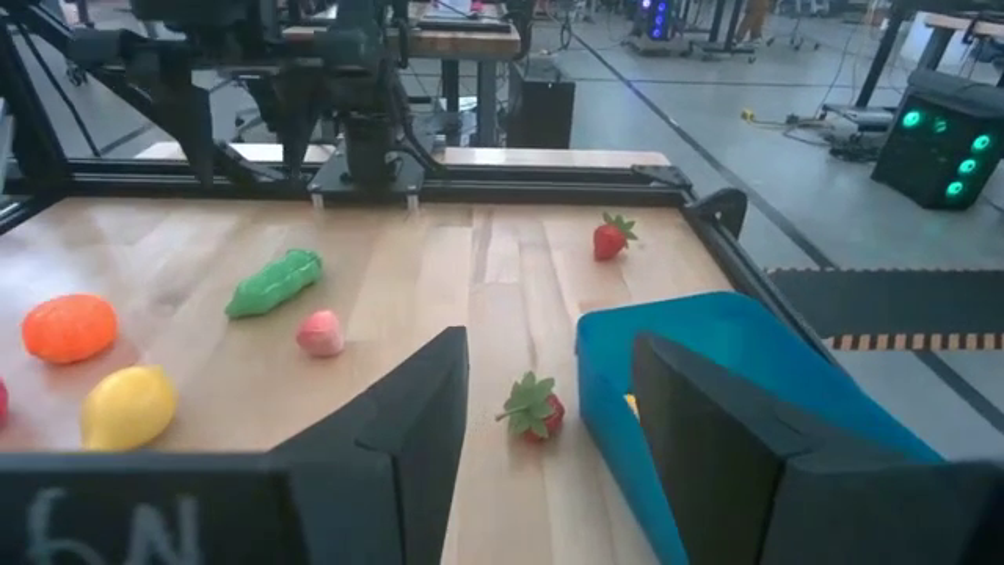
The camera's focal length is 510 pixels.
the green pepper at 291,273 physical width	1.3 in
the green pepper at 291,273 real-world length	3.3 in
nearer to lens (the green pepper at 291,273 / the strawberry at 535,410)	The strawberry
